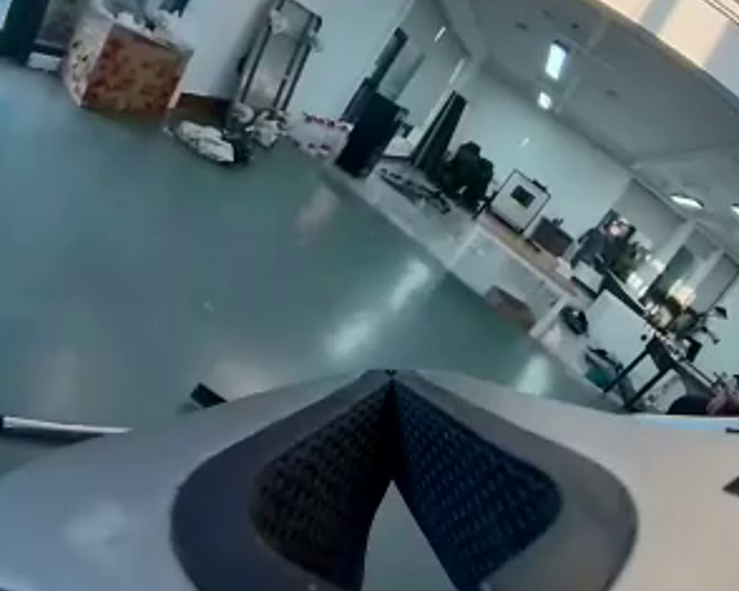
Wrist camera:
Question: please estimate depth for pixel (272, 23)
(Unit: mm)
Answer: 2188 mm

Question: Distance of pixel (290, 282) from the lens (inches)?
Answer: 66.7 in

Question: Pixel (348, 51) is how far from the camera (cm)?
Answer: 331.3 cm

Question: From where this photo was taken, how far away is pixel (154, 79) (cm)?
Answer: 181.9 cm

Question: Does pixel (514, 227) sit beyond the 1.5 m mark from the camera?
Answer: yes

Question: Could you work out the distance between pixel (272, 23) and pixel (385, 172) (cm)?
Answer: 337.7 cm

